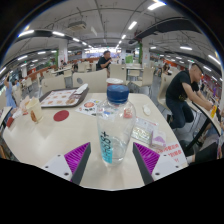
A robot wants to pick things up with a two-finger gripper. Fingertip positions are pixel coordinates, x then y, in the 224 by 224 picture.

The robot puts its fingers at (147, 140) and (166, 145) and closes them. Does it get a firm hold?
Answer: Yes

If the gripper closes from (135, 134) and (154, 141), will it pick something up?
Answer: No

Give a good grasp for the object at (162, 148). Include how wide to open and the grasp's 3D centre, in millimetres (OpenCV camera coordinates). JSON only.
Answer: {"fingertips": [[147, 131], [167, 137]], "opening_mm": 88, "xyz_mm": [176, 92, 299]}

